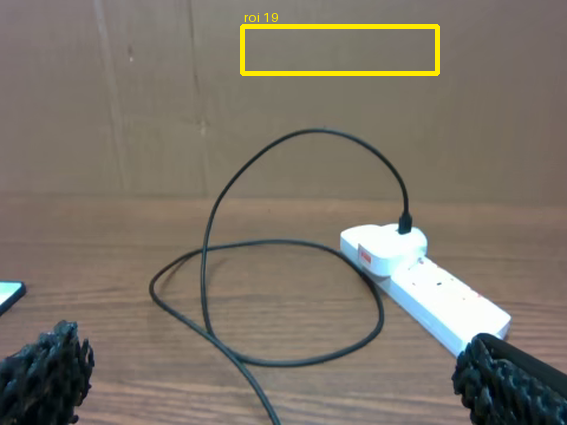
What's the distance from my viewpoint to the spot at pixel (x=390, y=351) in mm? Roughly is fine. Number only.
334

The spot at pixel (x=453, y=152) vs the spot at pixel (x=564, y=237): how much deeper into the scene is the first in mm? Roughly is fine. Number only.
87

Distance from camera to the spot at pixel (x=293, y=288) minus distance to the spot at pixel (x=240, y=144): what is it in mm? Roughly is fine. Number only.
-196

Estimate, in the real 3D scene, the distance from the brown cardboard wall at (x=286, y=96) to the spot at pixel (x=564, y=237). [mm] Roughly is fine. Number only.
428

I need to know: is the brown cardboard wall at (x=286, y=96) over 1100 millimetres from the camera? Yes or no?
no

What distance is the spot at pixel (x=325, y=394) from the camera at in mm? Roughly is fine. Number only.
296

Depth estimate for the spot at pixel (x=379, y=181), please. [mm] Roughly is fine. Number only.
619

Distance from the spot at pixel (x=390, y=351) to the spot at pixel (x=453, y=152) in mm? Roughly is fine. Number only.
374

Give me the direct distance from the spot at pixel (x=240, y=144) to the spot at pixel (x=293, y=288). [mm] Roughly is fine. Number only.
285

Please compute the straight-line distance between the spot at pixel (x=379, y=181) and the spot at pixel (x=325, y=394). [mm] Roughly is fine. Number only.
395

